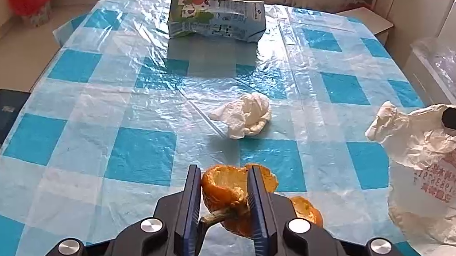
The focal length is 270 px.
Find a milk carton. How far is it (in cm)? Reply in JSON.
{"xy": [216, 19], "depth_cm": 32.9}
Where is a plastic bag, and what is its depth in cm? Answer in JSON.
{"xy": [439, 184], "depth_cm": 16.5}
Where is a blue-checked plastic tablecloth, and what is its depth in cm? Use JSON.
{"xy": [143, 100], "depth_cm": 27.1}
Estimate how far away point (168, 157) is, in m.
0.225
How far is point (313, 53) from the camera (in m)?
0.363
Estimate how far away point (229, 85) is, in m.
0.299
